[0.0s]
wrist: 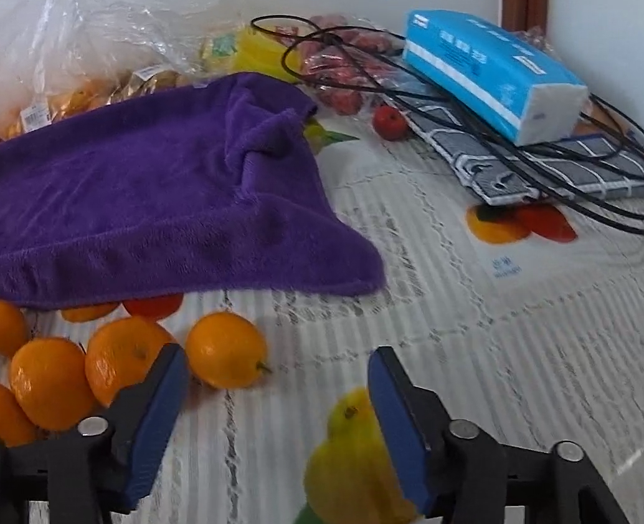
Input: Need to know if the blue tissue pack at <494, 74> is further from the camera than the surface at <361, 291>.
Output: Yep
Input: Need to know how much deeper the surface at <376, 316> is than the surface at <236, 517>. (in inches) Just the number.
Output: 2.5
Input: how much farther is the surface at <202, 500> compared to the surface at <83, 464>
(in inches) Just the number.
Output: 2.5
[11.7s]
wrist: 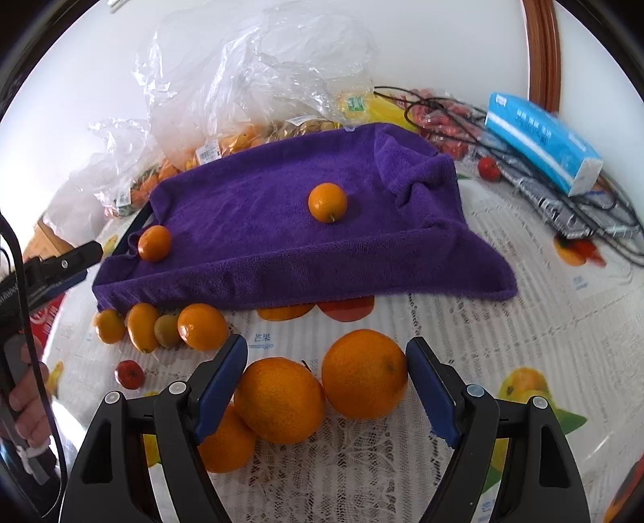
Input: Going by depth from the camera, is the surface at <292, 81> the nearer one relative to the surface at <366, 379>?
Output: Nope
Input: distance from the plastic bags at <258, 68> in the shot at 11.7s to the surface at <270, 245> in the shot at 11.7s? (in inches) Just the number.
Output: 9.1
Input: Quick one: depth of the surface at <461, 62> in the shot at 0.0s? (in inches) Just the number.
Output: 10.5
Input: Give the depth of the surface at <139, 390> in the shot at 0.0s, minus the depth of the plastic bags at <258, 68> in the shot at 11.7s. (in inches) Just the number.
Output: -5.3
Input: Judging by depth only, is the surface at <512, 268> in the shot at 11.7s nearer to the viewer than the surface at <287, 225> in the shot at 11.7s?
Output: Yep
